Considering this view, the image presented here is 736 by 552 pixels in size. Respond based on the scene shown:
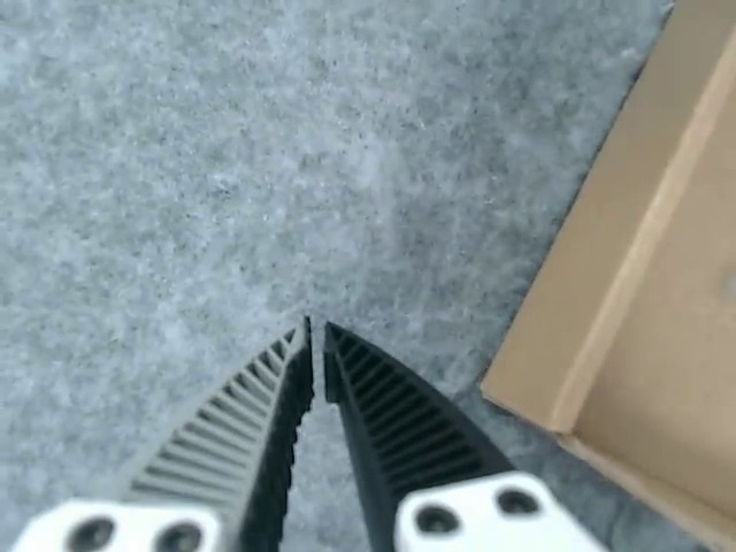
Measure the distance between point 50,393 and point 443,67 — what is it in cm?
14.4

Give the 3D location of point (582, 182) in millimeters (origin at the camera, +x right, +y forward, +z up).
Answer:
(69, 161, 28)

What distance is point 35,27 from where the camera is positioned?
0.448 feet

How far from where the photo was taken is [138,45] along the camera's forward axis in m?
0.142

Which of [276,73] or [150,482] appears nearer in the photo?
[150,482]

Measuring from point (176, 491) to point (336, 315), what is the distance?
78 millimetres

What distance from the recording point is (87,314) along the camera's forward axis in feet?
0.477

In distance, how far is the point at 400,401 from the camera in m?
0.100

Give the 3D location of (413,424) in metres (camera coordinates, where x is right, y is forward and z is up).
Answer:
(0.010, 0.094, -0.027)

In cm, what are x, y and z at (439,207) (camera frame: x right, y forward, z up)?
(2.4, 15.3, 1.9)

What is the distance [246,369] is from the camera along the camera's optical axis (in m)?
0.107

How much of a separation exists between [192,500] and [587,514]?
5.46 inches

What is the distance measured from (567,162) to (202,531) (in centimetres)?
13.9

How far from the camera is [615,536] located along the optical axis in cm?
16.6

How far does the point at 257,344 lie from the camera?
150mm

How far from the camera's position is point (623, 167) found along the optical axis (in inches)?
6.14

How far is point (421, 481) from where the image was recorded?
8.2 centimetres

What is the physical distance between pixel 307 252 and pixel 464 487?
88 mm

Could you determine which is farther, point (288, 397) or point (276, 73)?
point (276, 73)

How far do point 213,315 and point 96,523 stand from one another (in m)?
0.082
